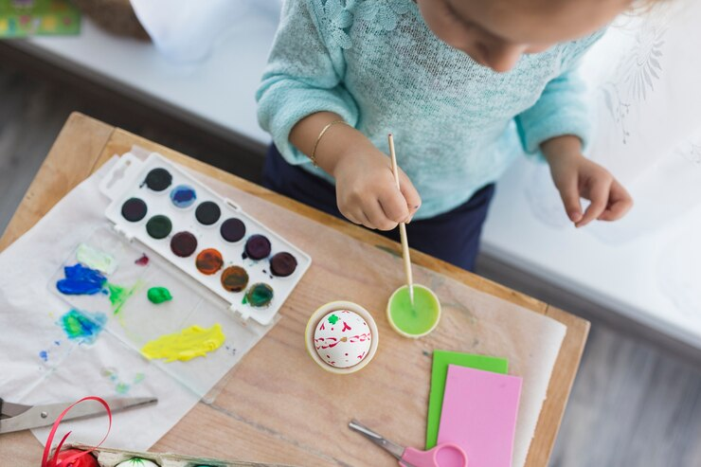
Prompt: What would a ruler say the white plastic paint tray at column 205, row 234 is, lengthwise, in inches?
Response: 7.8

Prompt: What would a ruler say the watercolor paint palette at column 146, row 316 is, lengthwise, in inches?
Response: 7.0

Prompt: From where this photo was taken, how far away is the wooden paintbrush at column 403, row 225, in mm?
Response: 728

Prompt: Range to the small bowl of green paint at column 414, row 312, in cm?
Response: 76.3

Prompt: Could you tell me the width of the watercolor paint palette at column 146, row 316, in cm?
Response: 8.0

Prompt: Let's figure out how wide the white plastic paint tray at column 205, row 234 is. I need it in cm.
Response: 7.7

